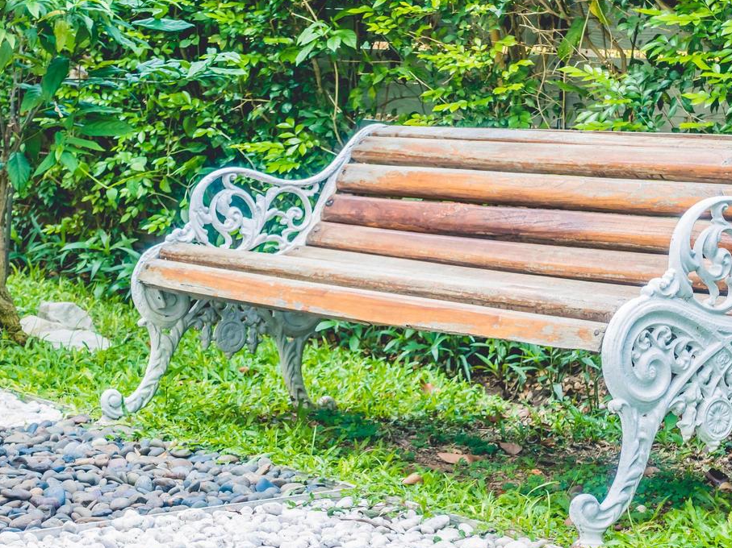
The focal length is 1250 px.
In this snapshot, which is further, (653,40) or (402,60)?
(402,60)

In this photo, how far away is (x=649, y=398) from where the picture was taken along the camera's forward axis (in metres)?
3.18

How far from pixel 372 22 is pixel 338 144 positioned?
0.72m

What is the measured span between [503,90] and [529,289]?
2019 millimetres

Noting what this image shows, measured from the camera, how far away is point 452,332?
3494mm

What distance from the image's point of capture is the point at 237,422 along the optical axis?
4715 mm

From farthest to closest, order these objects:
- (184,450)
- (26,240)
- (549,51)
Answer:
1. (26,240)
2. (549,51)
3. (184,450)

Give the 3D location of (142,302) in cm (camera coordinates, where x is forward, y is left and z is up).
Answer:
(457, 81, -10)

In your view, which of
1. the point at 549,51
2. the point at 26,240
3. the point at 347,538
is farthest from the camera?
the point at 26,240

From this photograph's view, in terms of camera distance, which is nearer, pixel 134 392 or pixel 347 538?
pixel 347 538

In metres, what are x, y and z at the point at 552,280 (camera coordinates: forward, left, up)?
(3.99, -0.60, -0.02)

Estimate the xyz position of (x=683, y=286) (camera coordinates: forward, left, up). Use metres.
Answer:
(3.21, -0.82, -0.03)

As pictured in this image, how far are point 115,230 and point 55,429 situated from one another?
275 centimetres

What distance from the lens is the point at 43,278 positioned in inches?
308

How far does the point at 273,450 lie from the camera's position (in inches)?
169

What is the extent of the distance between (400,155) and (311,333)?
771mm

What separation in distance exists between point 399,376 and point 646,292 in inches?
94.9

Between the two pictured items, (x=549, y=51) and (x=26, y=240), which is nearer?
(x=549, y=51)

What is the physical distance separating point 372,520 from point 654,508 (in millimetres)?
836

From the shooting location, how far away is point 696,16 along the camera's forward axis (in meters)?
4.45

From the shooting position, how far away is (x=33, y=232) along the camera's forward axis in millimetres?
7946

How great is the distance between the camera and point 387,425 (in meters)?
4.82

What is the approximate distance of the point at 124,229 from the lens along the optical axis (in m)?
7.37
